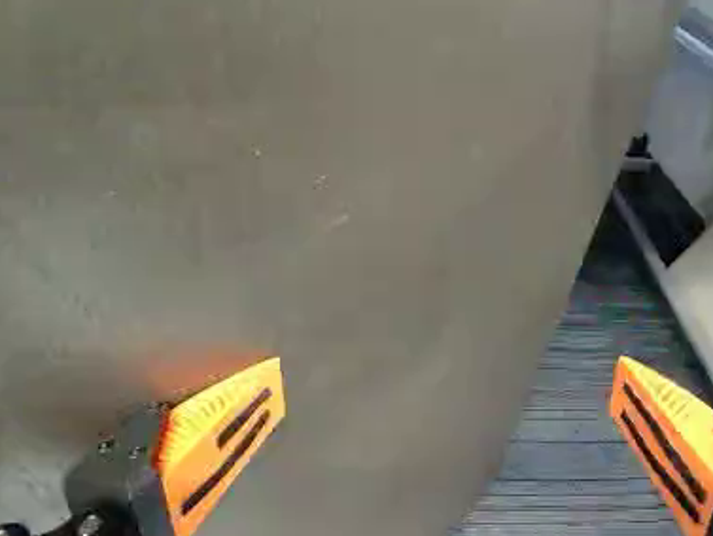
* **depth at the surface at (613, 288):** 1.30 m
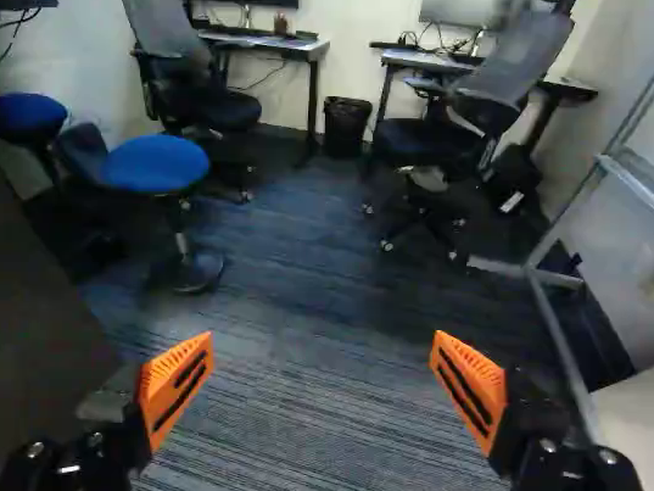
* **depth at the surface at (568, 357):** 1.05 m
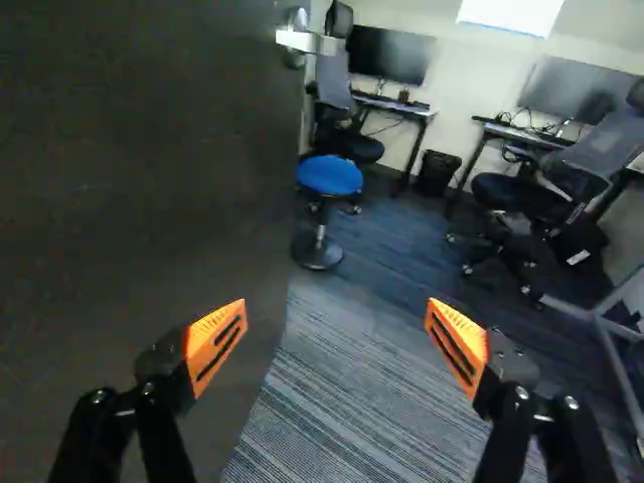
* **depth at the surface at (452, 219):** 2.19 m
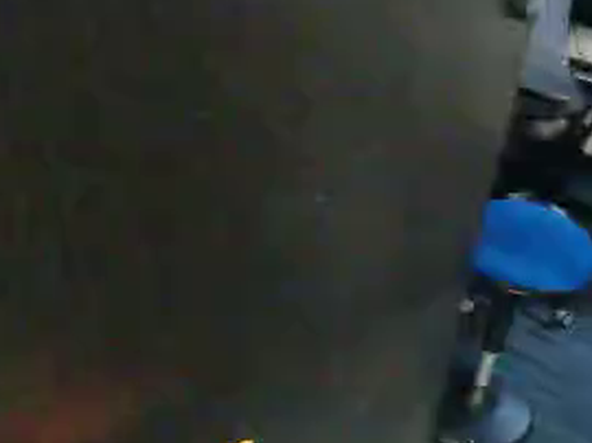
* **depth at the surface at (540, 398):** 1.34 m
